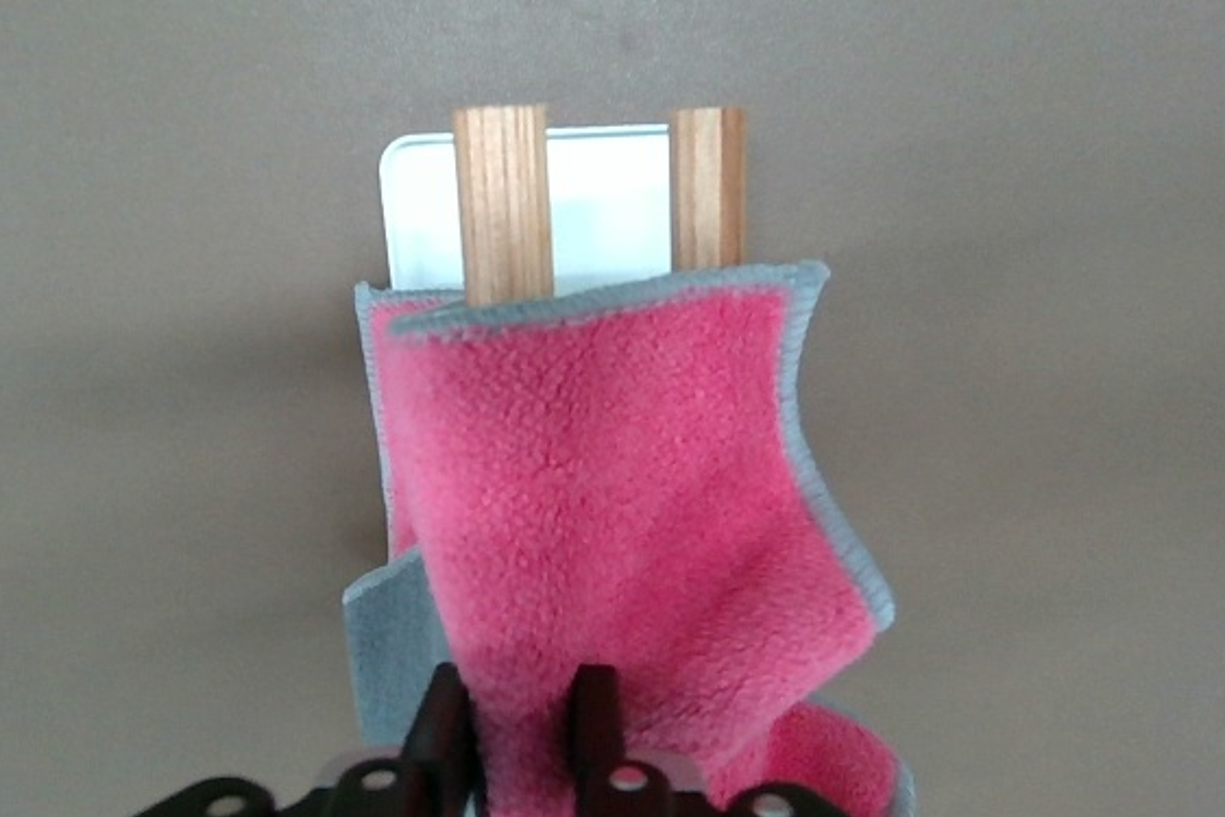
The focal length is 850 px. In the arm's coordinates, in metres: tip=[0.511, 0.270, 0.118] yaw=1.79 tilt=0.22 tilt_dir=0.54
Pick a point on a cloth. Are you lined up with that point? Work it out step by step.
Cloth: at (607, 489)
Spot straight below the gripper: (524, 714)
Offset right in the picture ≈ 0.016 m
Offset up in the picture ≈ 0.050 m
Picture right, in the arm's axes = (cos(yaw), sin(yaw)) = (cos(1.79), sin(1.79)) = (-0.217, 0.976)
Picture up, in the arm's axes = (-sin(yaw), cos(yaw)) = (-0.976, -0.217)
Move = offset right × picture right + offset up × picture up = 0.016 × (-0.217, 0.976) + 0.050 × (-0.976, -0.217) = (-0.052, 0.005) m
New position = tip + move = (0.511, 0.270) + (-0.052, 0.005) = (0.459, 0.275) m
Distance to move = √((-0.052)² + 0.005²) = 0.052 m
Lined up (within 0.02 m)? 0.052 ≥ 0.02, so no
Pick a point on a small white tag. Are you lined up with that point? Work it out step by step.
Small white tag: at (607, 173)
Spot straight below the gripper: (524, 714)
Offset right in the picture ≈ 0.030 m
Offset up in the picture ≈ 0.097 m
Picture right, in the arm's axes = (cos(yaw), sin(yaw)) = (cos(1.79), sin(1.79)) = (-0.217, 0.976)
Picture up, in the arm's axes = (-sin(yaw), cos(yaw)) = (-0.976, -0.217)
Move = offset right × picture right + offset up × picture up = 0.030 × (-0.217, 0.976) + 0.097 × (-0.976, -0.217) = (-0.101, 0.008) m
New position = tip + move = (0.511, 0.270) + (-0.101, 0.008) = (0.410, 0.278) m
Distance to move = √((-0.101)² + 0.008²) = 0.101 m
Lined up (within 0.02 m)? 0.101 ≥ 0.02, so no
